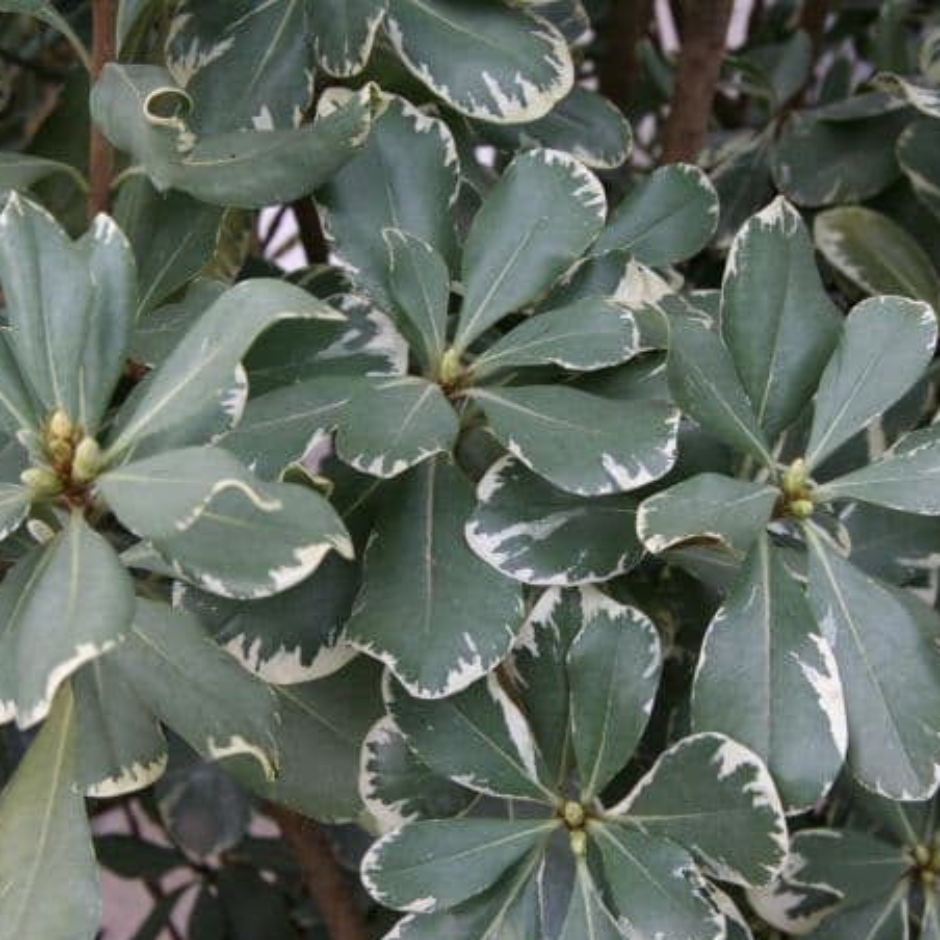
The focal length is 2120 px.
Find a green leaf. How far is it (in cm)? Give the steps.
Pixel: (223, 154)
Endpoints: (94, 119), (350, 157)
Apparent span = √((350 - 94)² + (157 - 119)²) = 259 px
Real span ≈ 6.3 cm
Distance = focal length × real span / apparent span = 2120 × 6.3 / 259 = 51.6 cm
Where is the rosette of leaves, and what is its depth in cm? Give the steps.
Pixel: (795, 527)
Endpoints: (799, 219), (816, 801)
Apparent span = √((816 - 799)² + (801 - 219)²) = 582 px
Real span ≈ 14.4 cm
Distance = focal length × real span / apparent span = 2120 × 14.4 / 582 = 52.5 cm
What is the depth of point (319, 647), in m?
0.535
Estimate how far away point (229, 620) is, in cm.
53.8
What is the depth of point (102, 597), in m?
0.446
